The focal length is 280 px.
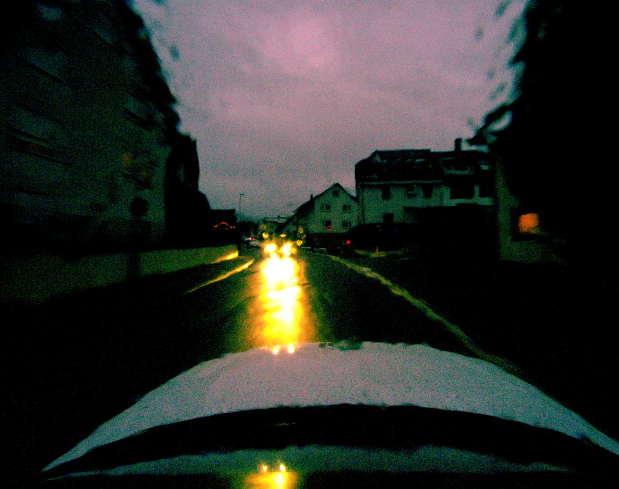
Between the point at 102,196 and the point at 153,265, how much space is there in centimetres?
401

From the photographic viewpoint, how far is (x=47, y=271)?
24.2 ft

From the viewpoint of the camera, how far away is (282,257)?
26625 mm

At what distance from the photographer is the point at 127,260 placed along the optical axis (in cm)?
1018

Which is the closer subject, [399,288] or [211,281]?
[399,288]

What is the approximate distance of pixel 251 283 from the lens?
34.0 ft

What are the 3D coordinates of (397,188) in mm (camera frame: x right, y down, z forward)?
(8468, -5265, 25521)

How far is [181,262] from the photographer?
1380 cm

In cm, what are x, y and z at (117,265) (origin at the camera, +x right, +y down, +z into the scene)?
(-622, 66, 970)

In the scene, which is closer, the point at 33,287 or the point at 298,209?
the point at 33,287

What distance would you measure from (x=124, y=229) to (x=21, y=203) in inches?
151

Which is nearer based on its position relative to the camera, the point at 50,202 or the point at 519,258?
the point at 519,258

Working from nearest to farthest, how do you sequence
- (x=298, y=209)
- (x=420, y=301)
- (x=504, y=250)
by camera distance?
(x=420, y=301), (x=504, y=250), (x=298, y=209)

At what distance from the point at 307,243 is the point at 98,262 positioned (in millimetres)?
40363

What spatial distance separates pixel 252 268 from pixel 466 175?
2142cm

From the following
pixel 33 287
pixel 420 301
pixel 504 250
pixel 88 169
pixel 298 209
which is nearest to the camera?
pixel 420 301

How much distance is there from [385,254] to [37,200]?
18.4 m

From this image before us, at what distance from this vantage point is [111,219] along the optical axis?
1308 cm

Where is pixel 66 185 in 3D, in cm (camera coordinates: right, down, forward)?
(-908, -223, 1132)

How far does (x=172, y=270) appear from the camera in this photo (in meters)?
13.0

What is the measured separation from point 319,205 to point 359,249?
26150 mm

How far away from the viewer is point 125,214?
540 inches

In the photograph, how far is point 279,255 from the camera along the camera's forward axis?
26.6m
